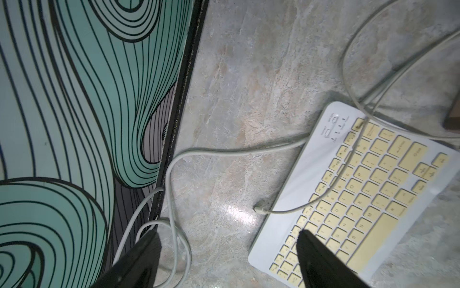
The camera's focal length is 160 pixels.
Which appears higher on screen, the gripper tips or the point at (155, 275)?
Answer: The gripper tips
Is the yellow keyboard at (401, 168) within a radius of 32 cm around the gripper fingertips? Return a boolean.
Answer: True
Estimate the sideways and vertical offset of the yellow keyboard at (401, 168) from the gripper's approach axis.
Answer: Right 21.2 cm; down 2.2 cm
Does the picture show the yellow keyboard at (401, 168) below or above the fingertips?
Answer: Above
